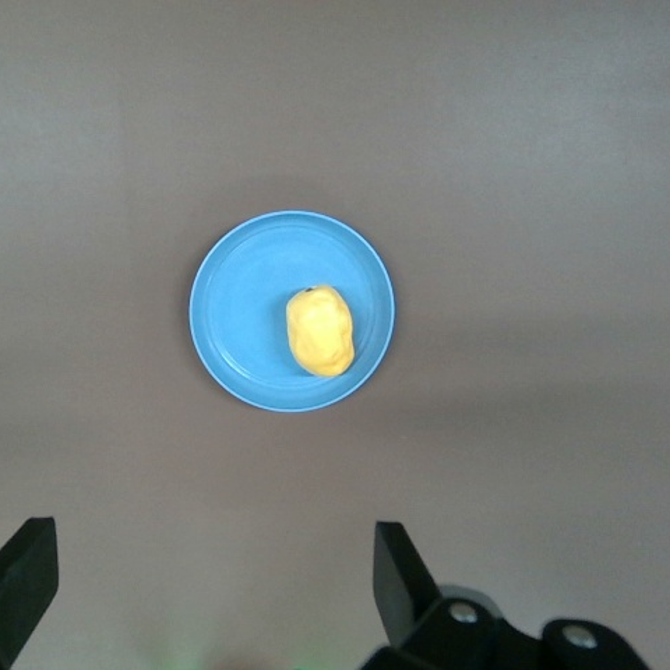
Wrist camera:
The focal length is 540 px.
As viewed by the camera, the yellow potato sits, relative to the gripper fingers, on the right.
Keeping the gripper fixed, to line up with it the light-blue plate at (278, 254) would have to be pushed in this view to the left.
